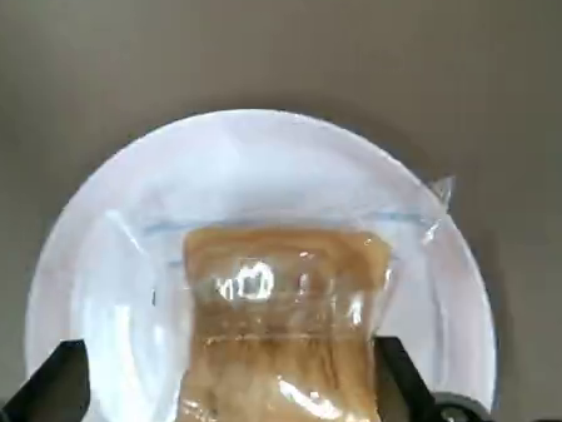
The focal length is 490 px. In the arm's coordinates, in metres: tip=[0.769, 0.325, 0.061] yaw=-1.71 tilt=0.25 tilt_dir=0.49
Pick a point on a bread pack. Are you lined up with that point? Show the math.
Bread pack: at (279, 338)
Spot straight below the gripper: (246, 327)
Gap right in the image ≈ 0.013 m
Gap up in the image ≈ -0.003 m
Image right, in the arm's axes = (cos(yaw), sin(yaw)) = (cos(-1.71), sin(-1.71)) = (-0.139, -0.990)
Image up, in the arm's axes = (-sin(yaw), cos(yaw)) = (0.990, -0.139)
Move = gap right * image right + gap up * image up = 0.013 * (-0.139, -0.990) + (-0.003) * (0.990, -0.139) = (-0.005, -0.012) m
Goal = tip + move = (0.769, 0.325) + (-0.005, -0.012) = (0.764, 0.313) m
Length of the move = sqrt((-0.005)^2 + (-0.012)^2) = 0.013 m
Lined up (within 0.02 m)? 0.013 < 0.02, so yes
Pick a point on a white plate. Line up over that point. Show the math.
White plate: at (98, 231)
Spot straight below the gripper: (246, 327)
Gap right in the image ≈ -0.071 m
Gap up in the image ≈ 0.034 m
Image right, in the arm's axes = (cos(yaw), sin(yaw)) = (cos(-1.71), sin(-1.71)) = (-0.139, -0.990)
Image up, in the arm's axes = (-sin(yaw), cos(yaw)) = (0.990, -0.139)
Move = gap right * image right + gap up * image up = -0.071 * (-0.139, -0.990) + 0.034 * (0.990, -0.139) = (0.044, 0.066) m
Goal = tip + move = (0.769, 0.325) + (0.044, 0.066) = (0.813, 0.391) m
Length of the move = sqrt(0.044^2 + 0.066^2) = 0.079 m
Lined up before the move (within 0.02 m)? 0.079 >= 0.02, so no
